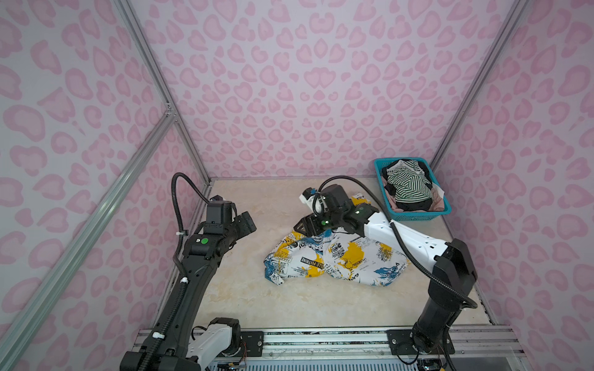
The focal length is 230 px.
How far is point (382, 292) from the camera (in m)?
0.852
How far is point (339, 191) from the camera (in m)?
0.648
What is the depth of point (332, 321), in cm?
79.7
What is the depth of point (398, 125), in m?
1.040
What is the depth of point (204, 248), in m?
0.508
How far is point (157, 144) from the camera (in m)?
0.827
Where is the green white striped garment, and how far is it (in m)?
(409, 181), 1.001 m
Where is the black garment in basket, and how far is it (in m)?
(421, 205), 0.979 m
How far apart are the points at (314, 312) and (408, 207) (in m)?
0.562
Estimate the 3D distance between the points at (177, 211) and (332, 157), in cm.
79.8
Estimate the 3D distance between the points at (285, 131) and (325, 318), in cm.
78.3
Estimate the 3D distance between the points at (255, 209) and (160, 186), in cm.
39.5
